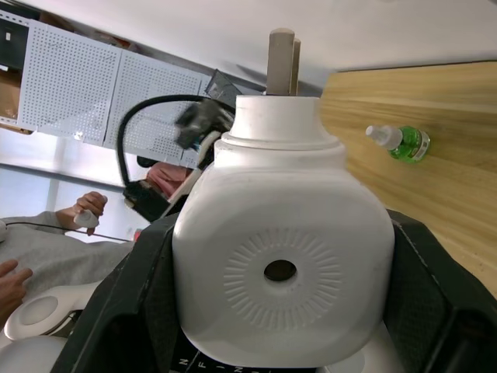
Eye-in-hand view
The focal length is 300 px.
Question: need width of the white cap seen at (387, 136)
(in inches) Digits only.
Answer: 1.0

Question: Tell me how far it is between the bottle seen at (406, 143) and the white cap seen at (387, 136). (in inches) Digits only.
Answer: 1.0

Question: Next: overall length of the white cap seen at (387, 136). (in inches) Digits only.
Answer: 1.5

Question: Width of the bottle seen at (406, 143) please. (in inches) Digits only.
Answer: 1.4

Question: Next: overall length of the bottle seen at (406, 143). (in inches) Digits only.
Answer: 3.0

